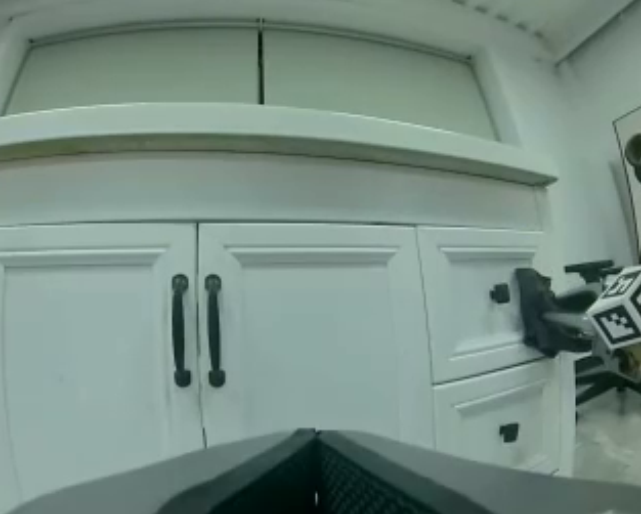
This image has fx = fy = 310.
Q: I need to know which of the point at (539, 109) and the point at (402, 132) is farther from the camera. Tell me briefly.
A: I'd go with the point at (539, 109).
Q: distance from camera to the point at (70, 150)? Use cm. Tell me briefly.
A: The depth is 29.6 cm.
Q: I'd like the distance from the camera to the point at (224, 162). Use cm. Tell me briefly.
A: Its depth is about 36.0 cm.
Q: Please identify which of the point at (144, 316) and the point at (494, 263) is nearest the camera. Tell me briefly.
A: Closer: the point at (144, 316)
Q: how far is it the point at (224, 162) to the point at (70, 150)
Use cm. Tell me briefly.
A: Best guess: 18.9 cm.
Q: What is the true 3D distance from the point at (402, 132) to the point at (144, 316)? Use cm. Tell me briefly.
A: Best guess: 39.8 cm.
